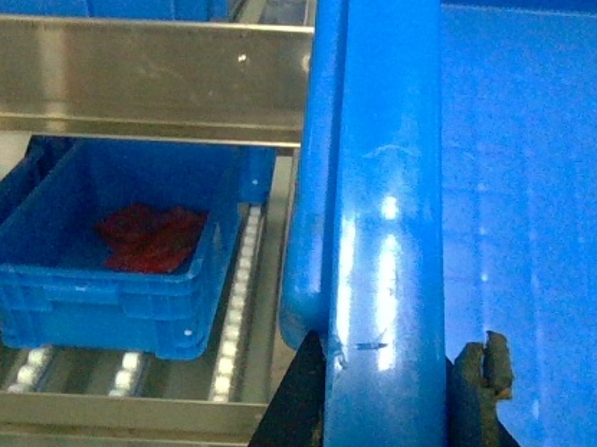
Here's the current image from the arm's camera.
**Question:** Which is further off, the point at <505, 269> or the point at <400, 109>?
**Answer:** The point at <505, 269>

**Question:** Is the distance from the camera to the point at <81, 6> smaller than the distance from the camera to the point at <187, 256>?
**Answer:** Yes

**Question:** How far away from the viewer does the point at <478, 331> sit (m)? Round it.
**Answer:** 0.23 m

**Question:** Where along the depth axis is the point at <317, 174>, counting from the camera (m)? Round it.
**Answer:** 0.09 m

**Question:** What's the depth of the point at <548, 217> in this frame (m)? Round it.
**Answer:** 0.25 m

